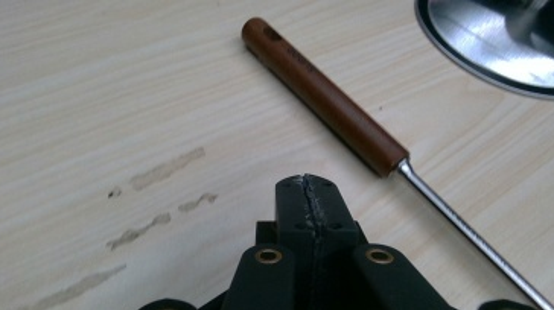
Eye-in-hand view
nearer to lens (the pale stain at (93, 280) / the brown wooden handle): the pale stain
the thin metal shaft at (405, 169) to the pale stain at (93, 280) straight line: 0.150 metres
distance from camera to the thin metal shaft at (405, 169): 0.163 metres
